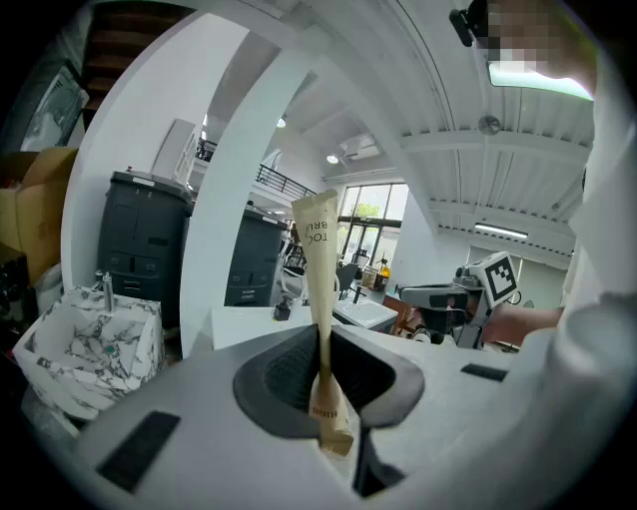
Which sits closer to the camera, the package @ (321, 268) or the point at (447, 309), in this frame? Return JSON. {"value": "package @ (321, 268)"}
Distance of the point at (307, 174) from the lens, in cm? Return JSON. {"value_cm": 658.7}
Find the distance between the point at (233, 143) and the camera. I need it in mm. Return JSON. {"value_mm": 511}
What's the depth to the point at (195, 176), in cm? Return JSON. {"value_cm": 389.0}
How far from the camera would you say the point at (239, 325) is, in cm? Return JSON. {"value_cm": 58.6}
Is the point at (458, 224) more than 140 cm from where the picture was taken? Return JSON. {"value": true}
